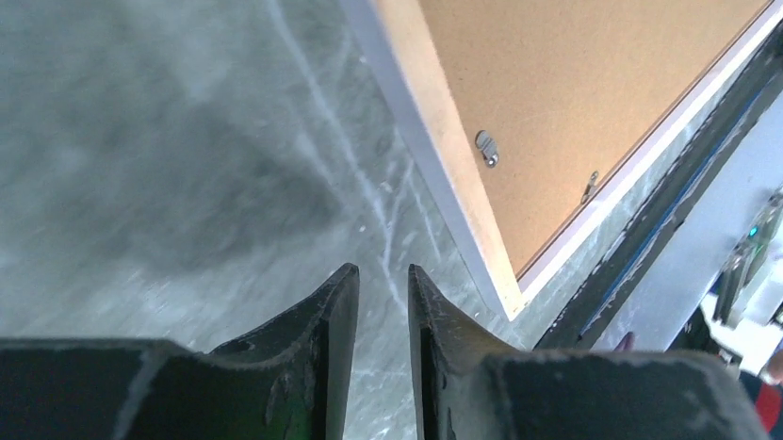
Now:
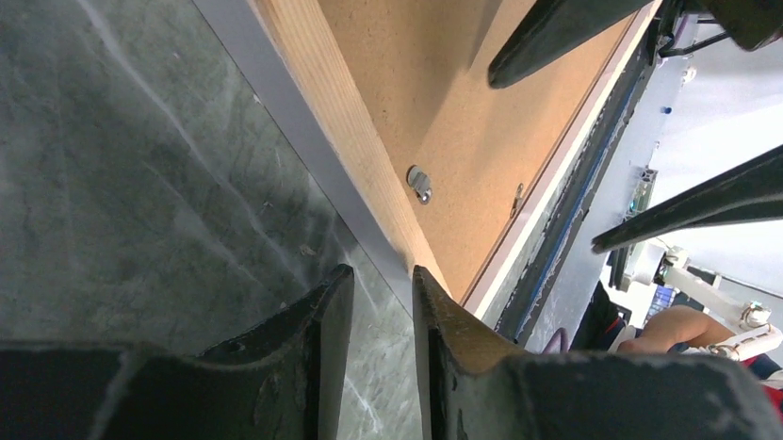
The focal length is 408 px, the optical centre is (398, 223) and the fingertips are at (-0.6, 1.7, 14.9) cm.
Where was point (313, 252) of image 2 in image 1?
[391, 190]
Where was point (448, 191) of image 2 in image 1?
[515, 161]
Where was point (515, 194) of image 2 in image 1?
[589, 181]
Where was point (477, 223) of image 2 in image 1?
[543, 199]
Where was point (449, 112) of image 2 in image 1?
[522, 89]
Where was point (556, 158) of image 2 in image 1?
[639, 153]
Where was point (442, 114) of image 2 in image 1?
[514, 89]
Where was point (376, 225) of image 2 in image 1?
[444, 173]
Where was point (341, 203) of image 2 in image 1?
[417, 152]
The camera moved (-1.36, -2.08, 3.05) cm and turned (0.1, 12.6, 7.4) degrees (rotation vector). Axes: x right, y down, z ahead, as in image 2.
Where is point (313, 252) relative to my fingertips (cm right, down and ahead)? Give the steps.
Match in image 1: (391, 190)
Lens distortion: small
With the camera's turn undone = (391, 190) rotated by (-0.1, -12.6, -7.4) degrees = (295, 197)
Shift in y = 197 - 252 = -55 px
Pixels from centre = 197 - 223 = -26 px
Depth = (focal length · move down - pixels from centre · move ahead) / shift = (408 · (-2.08) - (-26) · 3.05) / (-55) = (-848.64 - (-79.3)) / (-55) = -769.34 / (-55) = 14.0 cm
Right of the camera = (x - centre x) · depth / focal length = (313 - 398) · 14.0 / 408 = -2.9 cm
Down from the camera = (y - centre y) · depth / focal length = (252 - 223) · 14.0 / 408 = 1.0 cm
From the fingertips = (right, down, depth) - fingertips = (-2.9, 1.0, 14.0) - (-0.6, 1.7, 14.9) = (-2.3, -0.7, -0.9) cm
Between the fingers? maybe
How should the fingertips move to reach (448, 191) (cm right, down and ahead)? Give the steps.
Match in image 1: (515, 161)
Lens distortion: small
With the camera's turn undone = (515, 161) rotated by (-0.1, -12.6, -7.4) degrees = (414, 156)
Shift in y = 156 - 191 = -35 px
Pixels from centre = 156 - 223 = -67 px
Depth = (focal length · move down - pixels from centre · move ahead) / shift = (408 · (-2.08) - (-67) · 3.05) / (-35) = (-848.64 - (-204.35)) / (-35) = -644.29 / (-35) = 18.4 cm
Right of the camera = (x - centre x) · depth / focal length = (448 - 398) · 18.4 / 408 = 2.3 cm
Down from the camera = (y - centre y) · depth / focal length = (191 - 223) · 18.4 / 408 = -1.4 cm
From the fingertips = (right, down, depth) - fingertips = (2.3, -1.4, 18.4) - (-0.6, 1.7, 14.9) = (2.9, -3.1, 3.5) cm
Between the fingers? no
